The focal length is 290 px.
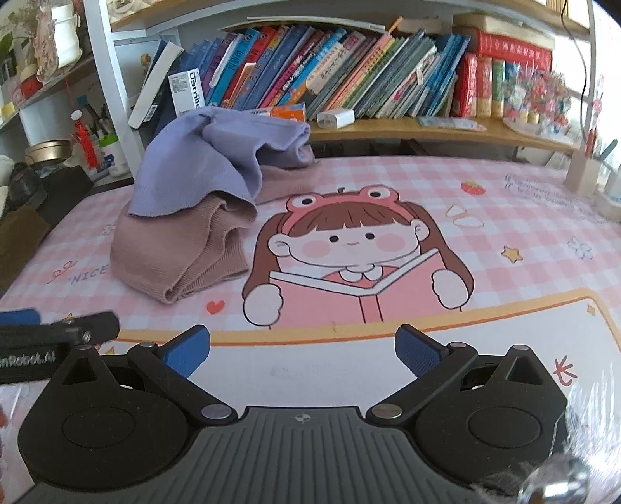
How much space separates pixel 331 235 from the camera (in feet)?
0.97

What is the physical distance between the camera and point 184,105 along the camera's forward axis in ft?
1.41

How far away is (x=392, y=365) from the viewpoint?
18.3 centimetres

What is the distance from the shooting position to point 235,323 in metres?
0.23

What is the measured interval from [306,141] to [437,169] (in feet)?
0.68

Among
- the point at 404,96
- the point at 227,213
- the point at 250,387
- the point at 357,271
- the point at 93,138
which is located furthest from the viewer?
the point at 93,138

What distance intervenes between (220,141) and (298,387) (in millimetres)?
331

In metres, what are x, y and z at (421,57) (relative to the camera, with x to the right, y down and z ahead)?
(0.216, -0.360, 0.392)

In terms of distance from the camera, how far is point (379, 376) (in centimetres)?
17.8

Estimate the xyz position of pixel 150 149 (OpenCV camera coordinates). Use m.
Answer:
(-0.211, -0.153, 0.348)

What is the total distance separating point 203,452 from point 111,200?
0.56 meters

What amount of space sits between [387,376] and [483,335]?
85mm

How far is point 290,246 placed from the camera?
0.956ft

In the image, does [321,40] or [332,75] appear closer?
[321,40]

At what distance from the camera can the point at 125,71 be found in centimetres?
41.5

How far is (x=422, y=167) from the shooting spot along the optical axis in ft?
1.31

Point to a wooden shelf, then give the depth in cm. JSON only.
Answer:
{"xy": [427, 130], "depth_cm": 42.9}

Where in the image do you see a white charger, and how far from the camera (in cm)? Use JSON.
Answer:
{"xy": [336, 118], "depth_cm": 43.3}

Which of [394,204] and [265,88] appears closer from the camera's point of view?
[394,204]
